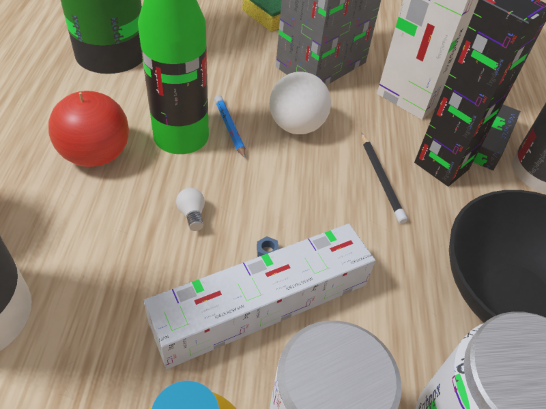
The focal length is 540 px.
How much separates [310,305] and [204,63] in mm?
243

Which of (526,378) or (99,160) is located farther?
(99,160)

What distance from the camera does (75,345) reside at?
43.0 cm

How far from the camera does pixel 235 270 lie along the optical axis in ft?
1.428

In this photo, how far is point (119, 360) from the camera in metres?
0.424

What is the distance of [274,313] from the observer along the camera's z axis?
1.433 ft

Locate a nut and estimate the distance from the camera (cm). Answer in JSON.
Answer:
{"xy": [266, 243], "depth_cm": 49.9}

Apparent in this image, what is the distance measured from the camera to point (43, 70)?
2.104ft

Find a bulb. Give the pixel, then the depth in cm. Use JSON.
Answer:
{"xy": [191, 207], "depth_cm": 49.9}

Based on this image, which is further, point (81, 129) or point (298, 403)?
point (81, 129)

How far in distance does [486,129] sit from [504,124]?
8.5 centimetres

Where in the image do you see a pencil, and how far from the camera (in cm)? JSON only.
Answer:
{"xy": [384, 181], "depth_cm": 55.5}

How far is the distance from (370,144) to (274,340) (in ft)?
0.827

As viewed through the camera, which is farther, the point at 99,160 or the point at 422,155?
the point at 422,155

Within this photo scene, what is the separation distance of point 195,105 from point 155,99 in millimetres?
39

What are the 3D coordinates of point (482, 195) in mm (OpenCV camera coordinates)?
(190, -8, 487)

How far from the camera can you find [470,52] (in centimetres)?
46.8

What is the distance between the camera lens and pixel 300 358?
1.052 feet

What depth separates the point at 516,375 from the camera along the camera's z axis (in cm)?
31.7

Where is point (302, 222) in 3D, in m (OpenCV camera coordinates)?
(0.029, 0.018, 0.525)
